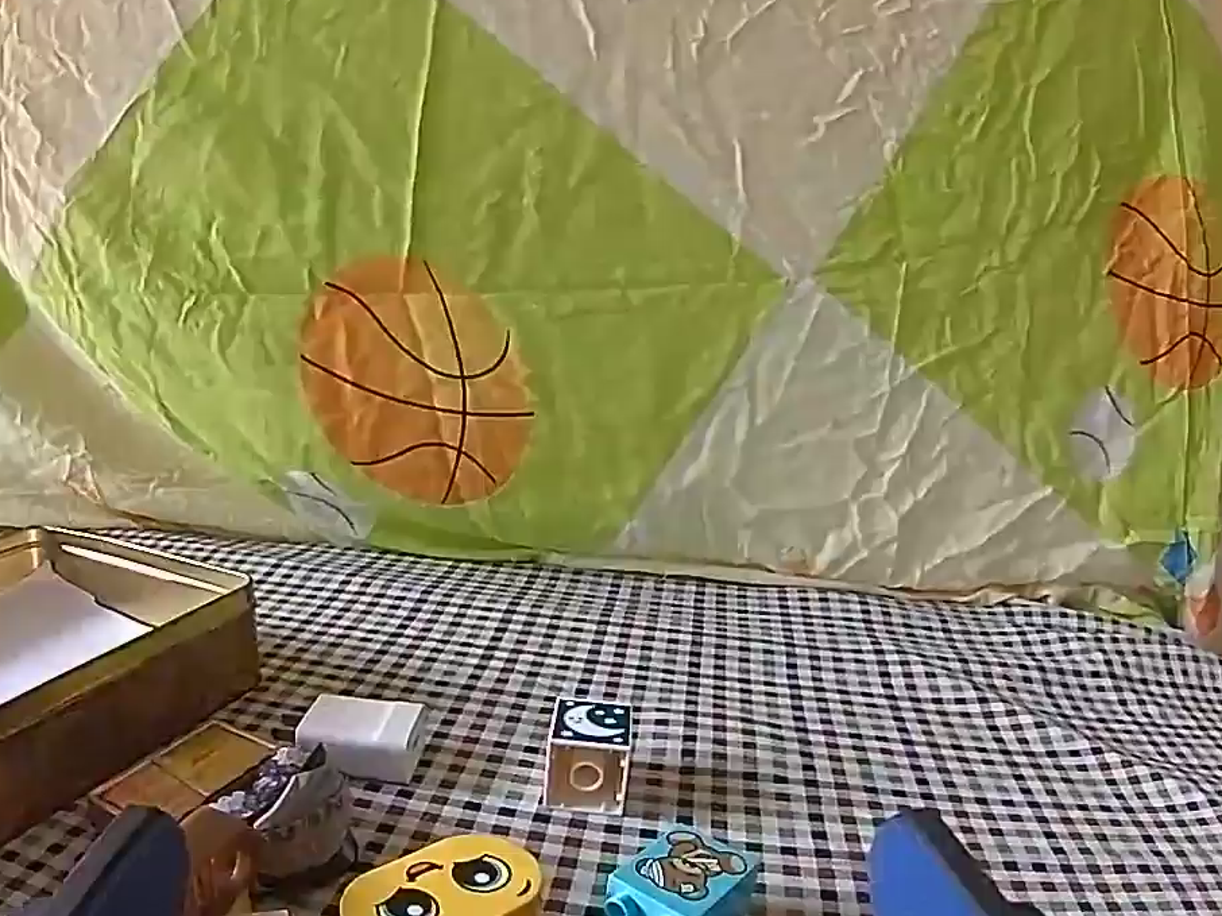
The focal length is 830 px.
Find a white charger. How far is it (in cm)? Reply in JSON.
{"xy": [370, 738], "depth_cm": 31.8}
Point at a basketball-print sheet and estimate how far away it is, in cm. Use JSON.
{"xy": [519, 111], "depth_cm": 45.5}
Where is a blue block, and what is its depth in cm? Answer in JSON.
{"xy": [677, 903], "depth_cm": 22.1}
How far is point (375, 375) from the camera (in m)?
0.51
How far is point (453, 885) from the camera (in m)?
0.22
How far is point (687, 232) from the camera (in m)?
0.47
